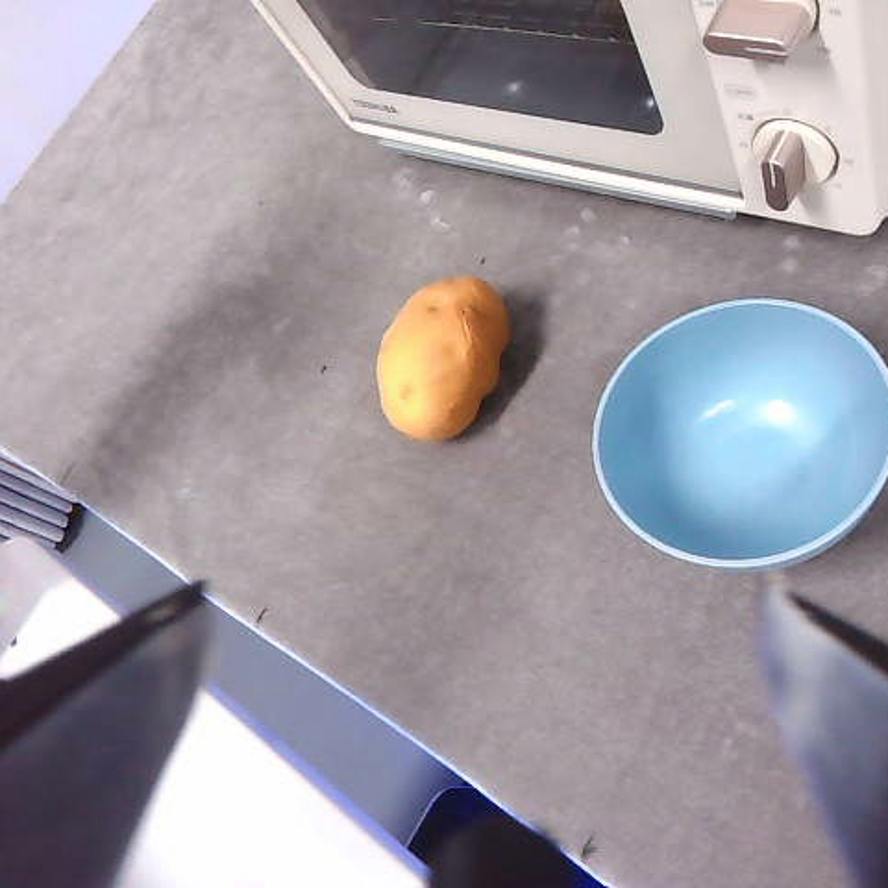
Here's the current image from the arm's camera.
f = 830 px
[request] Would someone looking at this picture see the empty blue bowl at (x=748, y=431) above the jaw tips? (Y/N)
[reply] Y.
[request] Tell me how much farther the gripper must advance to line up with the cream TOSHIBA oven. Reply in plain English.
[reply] Depth-wise, along the approach, the cream TOSHIBA oven lies in front of the fingers by 281 millimetres.
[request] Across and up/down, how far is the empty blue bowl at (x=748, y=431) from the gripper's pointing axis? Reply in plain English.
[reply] To line the gripper up with the empty blue bowl at (x=748, y=431) in its own frame, it should move 124 millimetres to the right and 66 millimetres down.
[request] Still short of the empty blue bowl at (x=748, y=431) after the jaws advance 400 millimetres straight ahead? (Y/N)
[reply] N
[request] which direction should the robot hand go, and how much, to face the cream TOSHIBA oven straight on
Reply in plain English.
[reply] Relative to where the gripper currently aims, the cream TOSHIBA oven lies 83 millimetres to the right and 85 millimetres up.
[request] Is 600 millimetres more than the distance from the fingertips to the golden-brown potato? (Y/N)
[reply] Y
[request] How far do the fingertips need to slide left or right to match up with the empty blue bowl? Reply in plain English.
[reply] The arm's lateral step to align the jaws with the empty blue bowl is 124 millimetres to the right.
